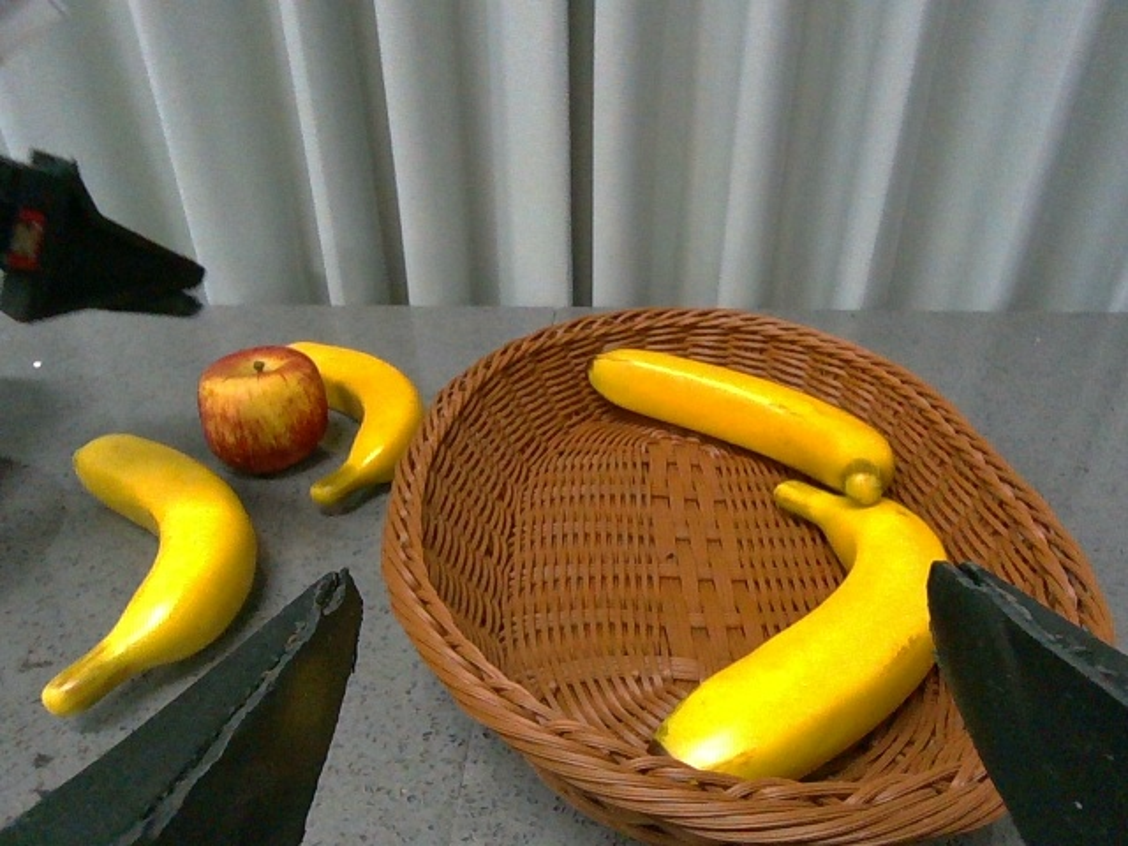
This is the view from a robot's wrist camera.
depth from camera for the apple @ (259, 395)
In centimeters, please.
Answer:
37.7
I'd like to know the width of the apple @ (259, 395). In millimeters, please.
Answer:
67
